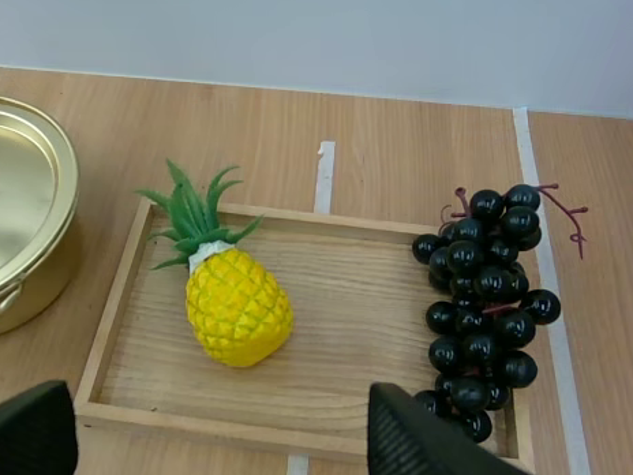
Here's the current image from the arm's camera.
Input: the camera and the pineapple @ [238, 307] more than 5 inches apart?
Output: Yes
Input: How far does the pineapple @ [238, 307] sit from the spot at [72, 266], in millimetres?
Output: 144 millimetres
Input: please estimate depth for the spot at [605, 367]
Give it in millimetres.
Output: 351 millimetres
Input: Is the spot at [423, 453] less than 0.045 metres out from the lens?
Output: No
